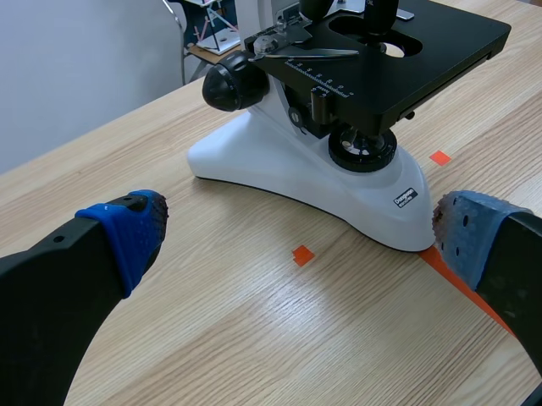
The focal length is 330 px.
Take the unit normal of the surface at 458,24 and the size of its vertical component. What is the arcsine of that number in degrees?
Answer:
87°
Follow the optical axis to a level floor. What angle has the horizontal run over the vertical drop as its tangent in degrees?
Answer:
39°
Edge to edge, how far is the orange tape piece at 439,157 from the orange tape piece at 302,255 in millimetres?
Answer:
196mm
